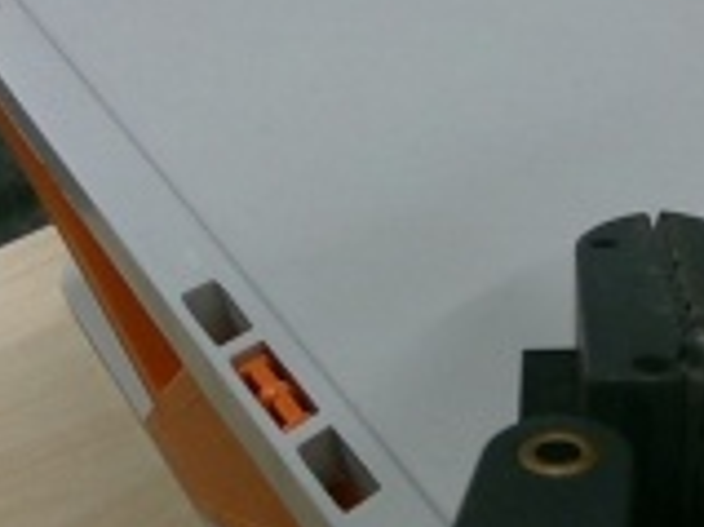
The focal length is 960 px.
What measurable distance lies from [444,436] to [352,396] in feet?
0.046

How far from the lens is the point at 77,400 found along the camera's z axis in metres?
0.330

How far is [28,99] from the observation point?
15.0 centimetres

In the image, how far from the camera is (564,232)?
0.111m

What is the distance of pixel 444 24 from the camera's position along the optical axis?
0.157 metres

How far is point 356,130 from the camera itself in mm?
141

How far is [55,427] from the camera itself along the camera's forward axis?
0.324m

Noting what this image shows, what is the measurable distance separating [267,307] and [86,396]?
0.225 metres

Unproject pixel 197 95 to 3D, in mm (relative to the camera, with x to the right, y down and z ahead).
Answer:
(-22, -25, 149)

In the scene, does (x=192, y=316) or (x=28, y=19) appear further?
(x=28, y=19)

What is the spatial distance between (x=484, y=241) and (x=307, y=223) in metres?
0.024

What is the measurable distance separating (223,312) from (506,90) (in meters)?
0.055

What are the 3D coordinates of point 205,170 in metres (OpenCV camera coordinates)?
(-0.019, -0.013, 0.138)

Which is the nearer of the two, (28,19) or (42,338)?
(28,19)

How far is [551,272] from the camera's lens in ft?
0.335

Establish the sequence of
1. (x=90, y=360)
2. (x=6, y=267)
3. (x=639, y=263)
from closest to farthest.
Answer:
1. (x=639, y=263)
2. (x=90, y=360)
3. (x=6, y=267)

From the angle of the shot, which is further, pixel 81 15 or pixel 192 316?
pixel 81 15

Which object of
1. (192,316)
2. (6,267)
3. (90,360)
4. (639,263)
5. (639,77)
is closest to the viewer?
(639,263)

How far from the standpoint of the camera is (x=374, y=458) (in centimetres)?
10.1

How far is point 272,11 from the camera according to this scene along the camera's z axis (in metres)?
0.164

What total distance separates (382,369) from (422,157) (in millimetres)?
37

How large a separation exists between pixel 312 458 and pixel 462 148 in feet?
0.171

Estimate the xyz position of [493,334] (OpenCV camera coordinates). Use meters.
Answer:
(0.016, 0.008, 0.104)
